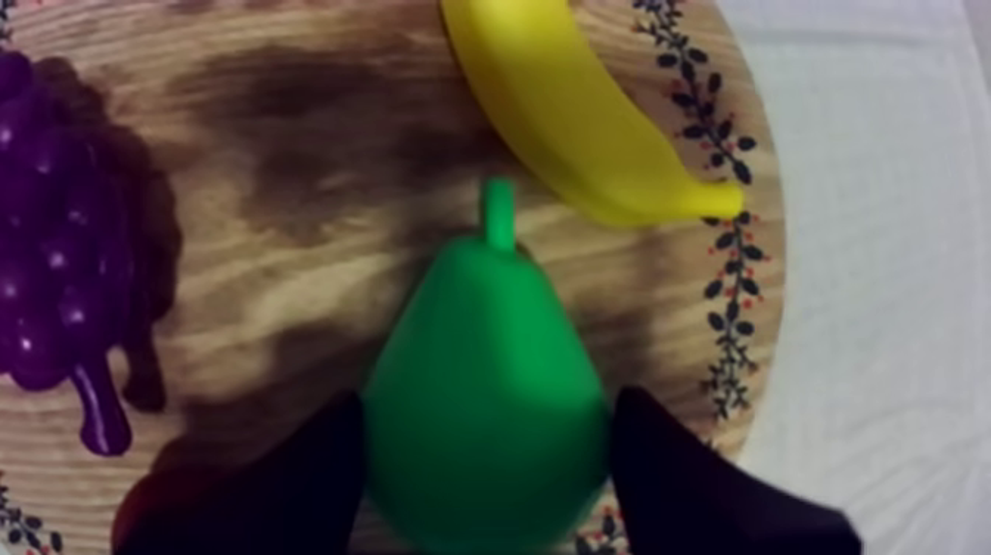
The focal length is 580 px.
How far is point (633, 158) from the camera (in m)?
0.142
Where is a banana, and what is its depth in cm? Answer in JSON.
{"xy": [575, 117], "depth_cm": 13.5}
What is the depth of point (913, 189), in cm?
20.5
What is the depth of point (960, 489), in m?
0.236
